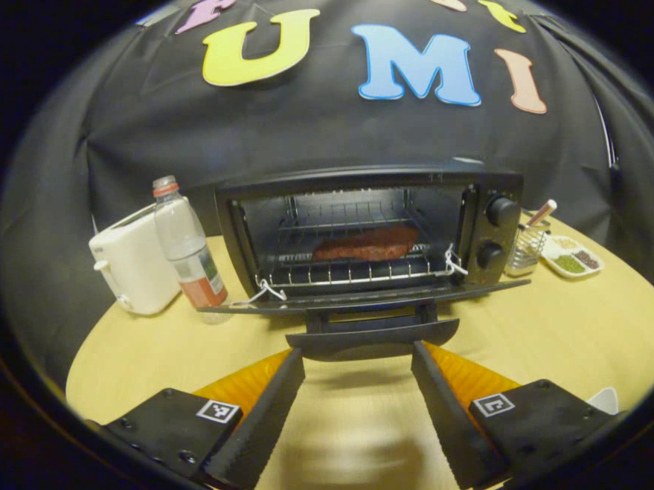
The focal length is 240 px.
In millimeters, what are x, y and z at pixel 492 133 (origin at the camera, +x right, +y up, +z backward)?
(470, 374, -492)

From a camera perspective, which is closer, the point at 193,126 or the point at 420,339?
the point at 420,339

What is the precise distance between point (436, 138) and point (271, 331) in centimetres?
60.9

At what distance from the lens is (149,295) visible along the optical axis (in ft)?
0.989

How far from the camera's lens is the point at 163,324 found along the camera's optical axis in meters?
0.288

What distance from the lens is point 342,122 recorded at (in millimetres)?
507

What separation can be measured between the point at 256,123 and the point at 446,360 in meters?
0.624

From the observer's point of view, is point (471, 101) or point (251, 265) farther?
point (471, 101)

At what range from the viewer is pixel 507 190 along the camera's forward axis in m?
0.171

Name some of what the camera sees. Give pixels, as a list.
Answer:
- oven (367, 230)

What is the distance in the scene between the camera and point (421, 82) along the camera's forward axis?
0.442 metres

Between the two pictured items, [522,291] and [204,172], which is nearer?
[522,291]

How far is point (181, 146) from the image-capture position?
50.9 centimetres

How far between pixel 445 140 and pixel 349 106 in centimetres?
26.9

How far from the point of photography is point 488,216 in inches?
7.28

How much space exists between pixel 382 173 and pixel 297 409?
0.239 meters

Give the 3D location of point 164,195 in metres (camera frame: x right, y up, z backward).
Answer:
(-0.194, 0.065, -0.227)

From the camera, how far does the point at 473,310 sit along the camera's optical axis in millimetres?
251
